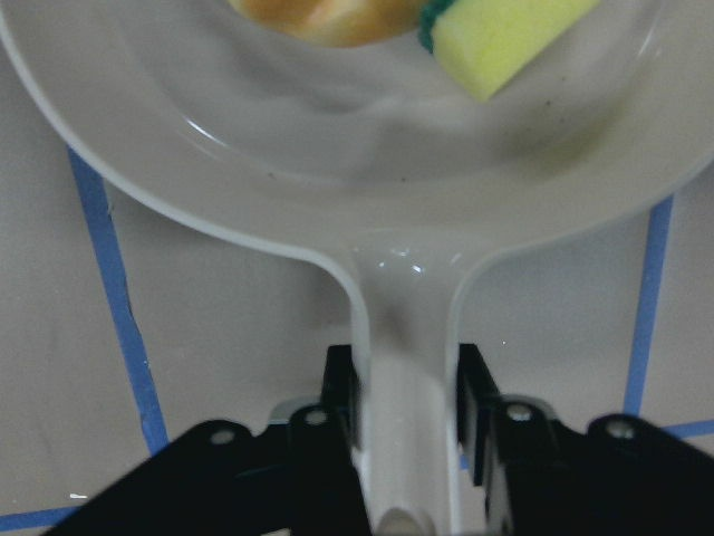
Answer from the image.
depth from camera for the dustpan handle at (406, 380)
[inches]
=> It's about 5.6 in away.
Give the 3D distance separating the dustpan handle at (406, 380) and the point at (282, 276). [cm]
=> It's about 9.4 cm.
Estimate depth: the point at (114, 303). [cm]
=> It's 21.3 cm away.
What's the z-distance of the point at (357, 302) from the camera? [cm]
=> Around 14.5 cm.
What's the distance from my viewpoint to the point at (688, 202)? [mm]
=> Looks like 237 mm.
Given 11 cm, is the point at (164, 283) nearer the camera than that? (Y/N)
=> N.
